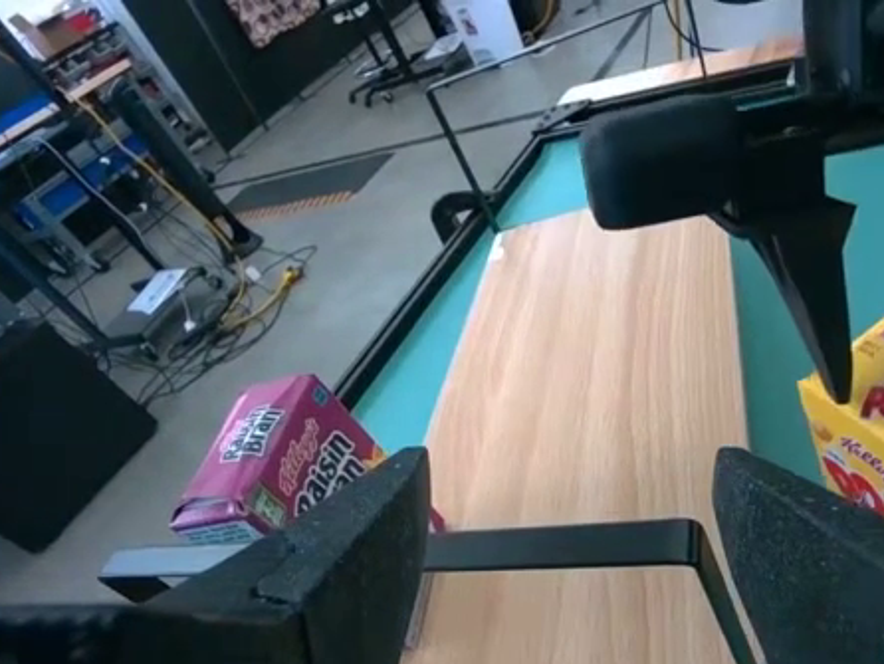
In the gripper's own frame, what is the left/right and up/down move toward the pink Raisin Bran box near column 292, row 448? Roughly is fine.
10 centimetres left, then 6 centimetres down.

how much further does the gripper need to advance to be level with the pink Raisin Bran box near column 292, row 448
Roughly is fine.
13 centimetres.

